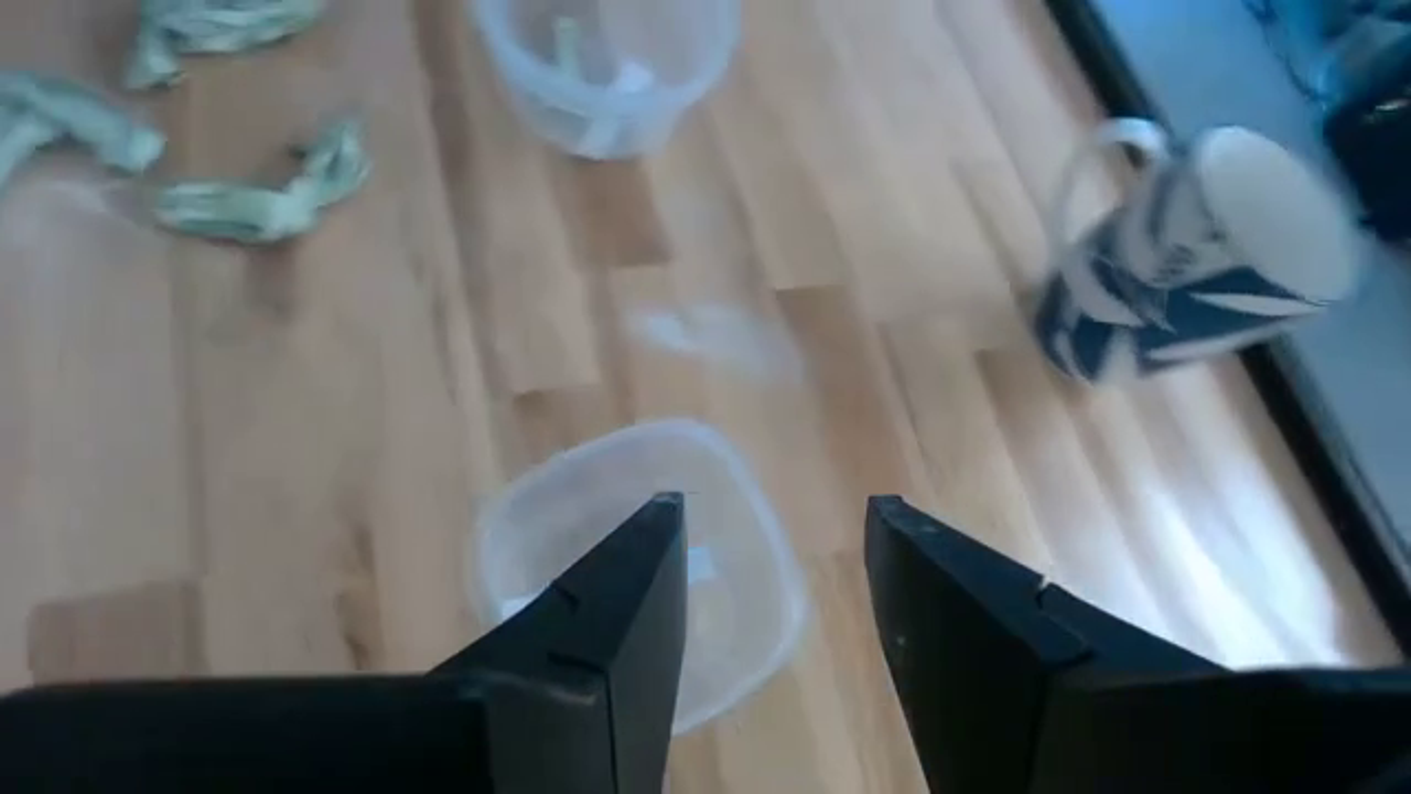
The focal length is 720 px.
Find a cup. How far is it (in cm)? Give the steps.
Location: (1222, 254)
Edge pixels: (1191, 359), (1207, 130)
Apparent span = √((1207 - 1191)² + (359 - 130)²) = 230 px
Real span ≈ 9.3 cm
Distance = focal length · real span / apparent span = 720 · 9.3 / 230 = 29.1 cm
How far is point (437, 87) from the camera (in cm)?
30.9
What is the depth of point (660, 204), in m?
0.322
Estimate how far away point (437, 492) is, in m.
0.245
